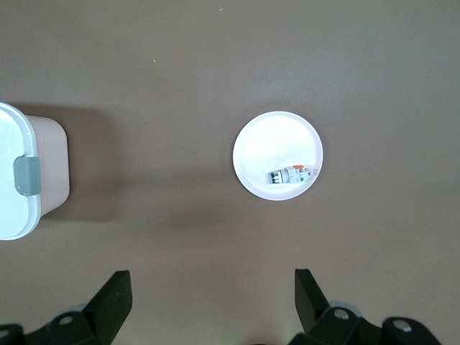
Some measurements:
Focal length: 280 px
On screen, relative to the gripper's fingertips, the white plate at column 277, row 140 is higher.
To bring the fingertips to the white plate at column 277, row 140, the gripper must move 10.9 cm to the right, 8.0 cm up and 42.9 cm forward.
